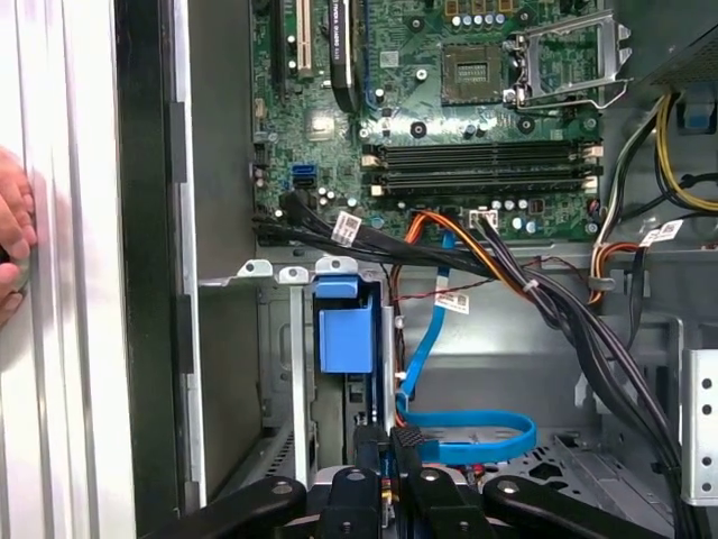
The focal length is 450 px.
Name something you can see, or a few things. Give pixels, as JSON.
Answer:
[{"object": "blue flat cable", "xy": [467, 432]}]

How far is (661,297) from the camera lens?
9.55 inches

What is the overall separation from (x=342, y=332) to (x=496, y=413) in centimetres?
8.8

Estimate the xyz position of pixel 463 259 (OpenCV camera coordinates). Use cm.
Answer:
(6.5, -0.9, 27.0)

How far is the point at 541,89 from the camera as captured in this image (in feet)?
0.99

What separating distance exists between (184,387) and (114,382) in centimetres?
22.8

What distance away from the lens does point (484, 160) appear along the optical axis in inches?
12.13

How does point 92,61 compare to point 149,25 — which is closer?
point 149,25

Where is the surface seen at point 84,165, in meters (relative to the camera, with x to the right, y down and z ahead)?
(-0.221, -0.089, 0.359)

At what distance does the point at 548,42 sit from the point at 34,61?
1.314 feet

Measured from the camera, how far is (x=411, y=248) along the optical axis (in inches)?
10.08

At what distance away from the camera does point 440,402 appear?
0.34 m

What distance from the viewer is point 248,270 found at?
0.18 meters

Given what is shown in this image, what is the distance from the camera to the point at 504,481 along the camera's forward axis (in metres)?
0.11

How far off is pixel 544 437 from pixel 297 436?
22.4cm

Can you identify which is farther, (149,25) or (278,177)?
(278,177)

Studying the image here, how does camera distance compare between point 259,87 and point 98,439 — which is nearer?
point 259,87

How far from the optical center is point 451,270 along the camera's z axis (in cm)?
27.9
